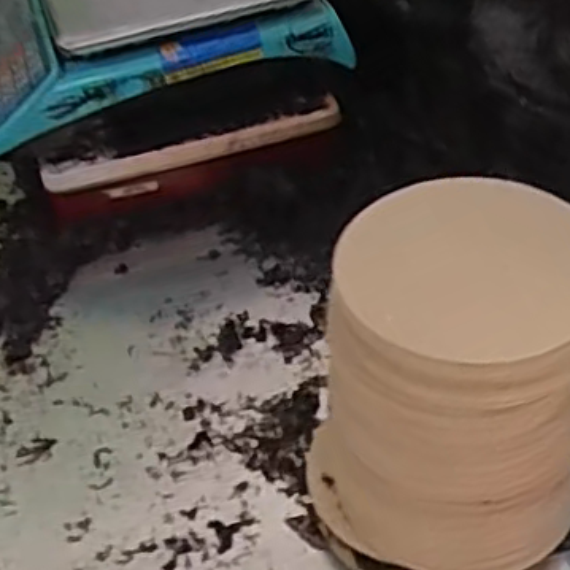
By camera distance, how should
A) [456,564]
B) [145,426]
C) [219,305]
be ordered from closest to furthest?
[456,564]
[145,426]
[219,305]

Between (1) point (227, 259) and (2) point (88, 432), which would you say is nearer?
(2) point (88, 432)

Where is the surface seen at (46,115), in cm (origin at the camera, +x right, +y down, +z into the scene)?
(-19.8, -14.2, 75.1)

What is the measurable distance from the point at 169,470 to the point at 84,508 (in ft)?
0.19

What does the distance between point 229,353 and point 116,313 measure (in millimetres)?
109

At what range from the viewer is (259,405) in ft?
2.11

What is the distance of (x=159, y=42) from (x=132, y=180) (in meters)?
0.12

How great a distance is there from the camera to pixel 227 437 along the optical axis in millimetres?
627

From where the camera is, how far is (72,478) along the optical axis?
618 mm

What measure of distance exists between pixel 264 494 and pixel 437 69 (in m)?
0.39

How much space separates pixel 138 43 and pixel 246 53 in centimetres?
9.2

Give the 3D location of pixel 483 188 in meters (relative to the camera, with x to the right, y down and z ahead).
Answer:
(0.116, -0.056, 0.512)

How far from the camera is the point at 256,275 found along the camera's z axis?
2.444 feet

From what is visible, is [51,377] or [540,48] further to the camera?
[51,377]

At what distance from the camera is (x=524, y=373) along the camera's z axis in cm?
41.7

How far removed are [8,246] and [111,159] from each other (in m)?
0.12

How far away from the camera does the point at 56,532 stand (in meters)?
0.59

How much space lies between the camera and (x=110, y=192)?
79.9cm

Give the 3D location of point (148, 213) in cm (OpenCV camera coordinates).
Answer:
(-12.1, -6.4, 80.3)

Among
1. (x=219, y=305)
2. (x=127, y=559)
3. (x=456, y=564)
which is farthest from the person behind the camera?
(x=219, y=305)

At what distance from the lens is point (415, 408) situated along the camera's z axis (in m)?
0.45

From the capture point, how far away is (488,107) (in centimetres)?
69.9
